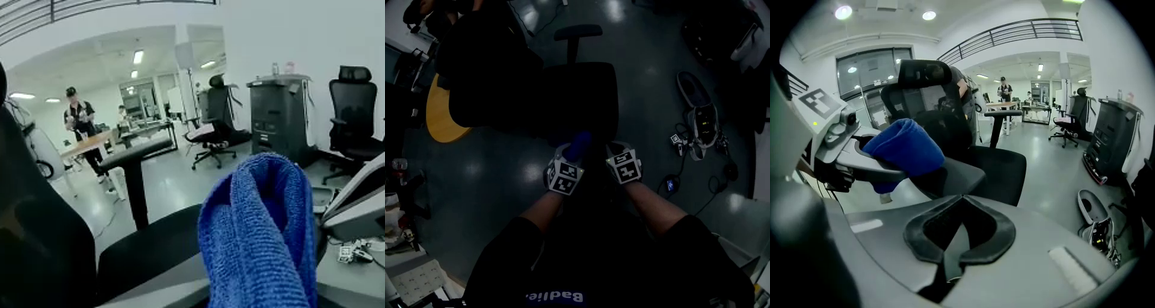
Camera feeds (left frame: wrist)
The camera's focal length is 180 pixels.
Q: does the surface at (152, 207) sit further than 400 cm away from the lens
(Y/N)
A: N
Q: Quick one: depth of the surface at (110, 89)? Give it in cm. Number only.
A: 653.7
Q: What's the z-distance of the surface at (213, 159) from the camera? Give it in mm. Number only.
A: 2776
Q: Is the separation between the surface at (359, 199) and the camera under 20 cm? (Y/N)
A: Y
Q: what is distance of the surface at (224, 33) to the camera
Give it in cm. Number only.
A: 347.3
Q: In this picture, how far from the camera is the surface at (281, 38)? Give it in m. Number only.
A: 2.179
